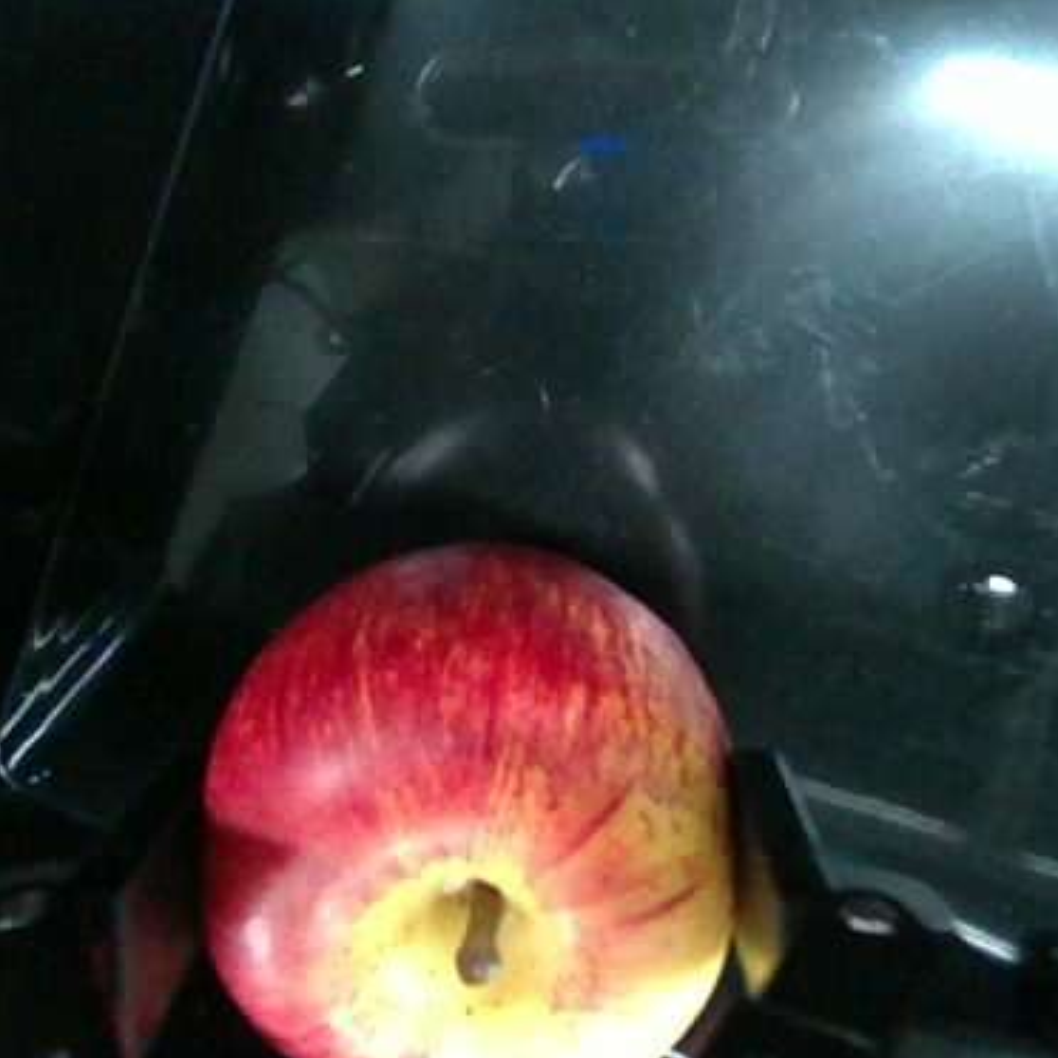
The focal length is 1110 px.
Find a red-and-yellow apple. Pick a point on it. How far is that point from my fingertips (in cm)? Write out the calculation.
Where the fingertips would meet: pixel (474, 829), depth ≈ 16.4 cm
Red-and-yellow apple: pixel (470, 843), depth ≈ 12.8 cm
Forward = object depth - fingertip depth = 12.8 - 16.4 = -3.6 cm
Right of the fingertips ≈ 0.2 cm
Down from the fingertips ≈ -1.2 cm
Straight-line distance = √(forward² + right² + down²) = √((-3.6)² + 0.2² + (-1.2)²) = 3.8 cm
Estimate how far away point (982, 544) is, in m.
0.173
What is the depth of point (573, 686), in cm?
13.6
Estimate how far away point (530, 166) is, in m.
0.164
